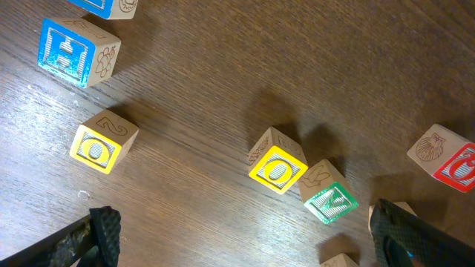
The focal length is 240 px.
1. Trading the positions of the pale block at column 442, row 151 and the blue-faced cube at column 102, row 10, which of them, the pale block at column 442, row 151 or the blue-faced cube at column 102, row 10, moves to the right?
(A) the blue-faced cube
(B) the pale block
A
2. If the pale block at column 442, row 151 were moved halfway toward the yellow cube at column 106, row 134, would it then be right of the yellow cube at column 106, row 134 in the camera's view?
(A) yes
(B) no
A
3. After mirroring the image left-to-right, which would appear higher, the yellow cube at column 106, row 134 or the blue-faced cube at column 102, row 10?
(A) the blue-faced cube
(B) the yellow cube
A
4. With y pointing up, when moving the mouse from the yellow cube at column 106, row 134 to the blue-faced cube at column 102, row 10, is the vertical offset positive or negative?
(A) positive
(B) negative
A
